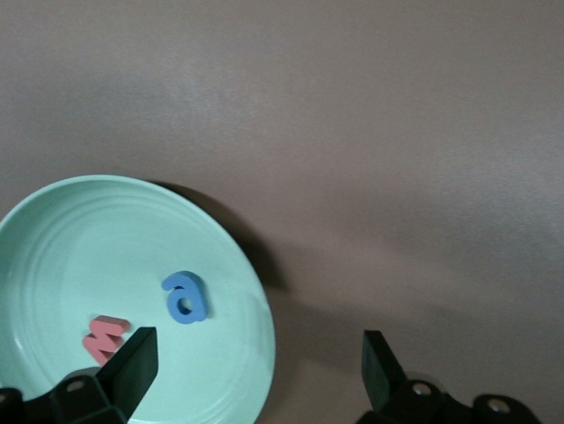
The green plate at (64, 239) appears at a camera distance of 9.2 in.
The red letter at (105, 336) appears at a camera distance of 9.2 in.
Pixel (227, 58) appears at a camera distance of 8.2 in.
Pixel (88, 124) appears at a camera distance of 8.9 in.
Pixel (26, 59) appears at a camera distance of 8.9 in.
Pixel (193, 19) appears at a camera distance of 8.2 in.
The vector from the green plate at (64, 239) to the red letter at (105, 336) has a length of 2.8 in.
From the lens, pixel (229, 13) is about 8.0 in away.
